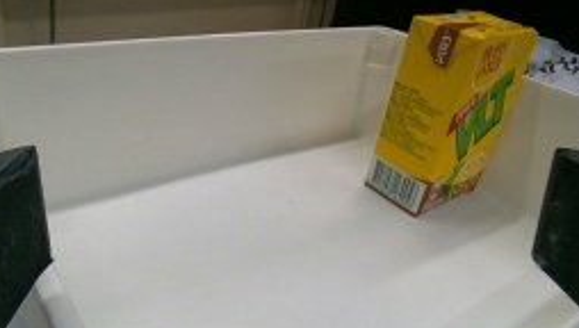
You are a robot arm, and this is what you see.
**Question:** For this image, is the camera closer to the point at (x=71, y=279) or not, when compared with the point at (x=404, y=224)?
a: Yes b: No
**Answer:** a

**Question:** Does the point at (x=313, y=208) lie beyond 13 centimetres of the camera?
a: Yes b: No
**Answer:** a

**Question:** distance camera the point at (x=308, y=240)
a: 9 centimetres b: 15 centimetres c: 26 centimetres d: 45 centimetres
**Answer:** c

**Question:** Looking at this photo, what's the depth of the point at (x=500, y=30)?
a: 59 centimetres b: 27 centimetres
**Answer:** b

**Question:** Could you check if the point at (x=112, y=87) is closer to the camera than 30 centimetres?
a: Yes b: No
**Answer:** a

